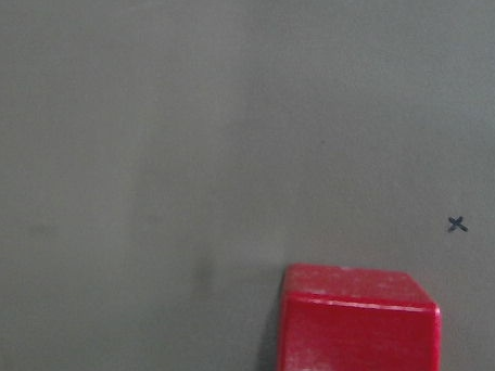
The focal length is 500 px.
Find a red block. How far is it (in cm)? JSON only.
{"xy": [355, 323], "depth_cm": 15.8}
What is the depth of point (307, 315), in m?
0.158
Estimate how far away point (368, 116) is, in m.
0.214
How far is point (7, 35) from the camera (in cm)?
22.3
